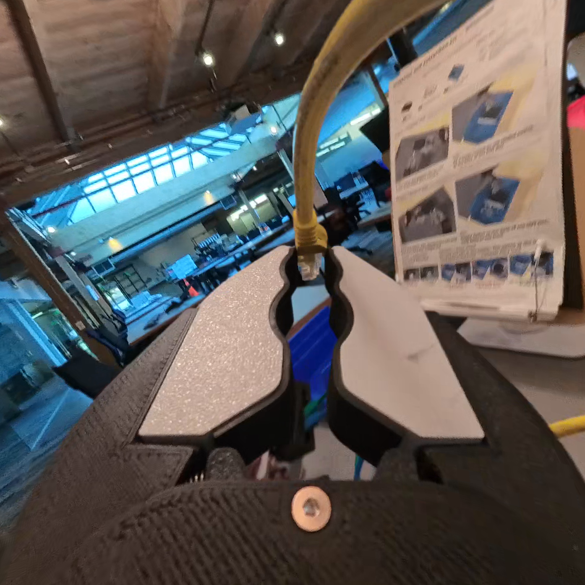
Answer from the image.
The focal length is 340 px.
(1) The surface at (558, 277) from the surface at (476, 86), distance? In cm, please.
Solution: 30.1
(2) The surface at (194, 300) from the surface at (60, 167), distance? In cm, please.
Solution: 313.7
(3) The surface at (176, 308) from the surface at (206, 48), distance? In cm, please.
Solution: 363.9
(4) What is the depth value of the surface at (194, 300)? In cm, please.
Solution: 347.2
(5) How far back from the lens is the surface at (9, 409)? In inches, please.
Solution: 204.5
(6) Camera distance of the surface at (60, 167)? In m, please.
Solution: 4.763
